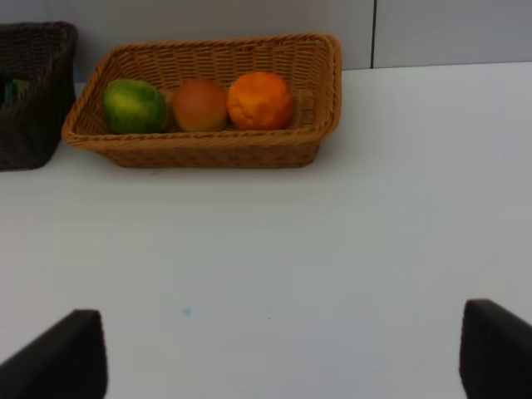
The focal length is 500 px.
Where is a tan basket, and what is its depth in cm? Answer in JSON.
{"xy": [209, 150], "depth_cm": 52.0}
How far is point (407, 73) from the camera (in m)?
0.656
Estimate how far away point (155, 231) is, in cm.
50.8
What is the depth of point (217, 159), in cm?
54.1
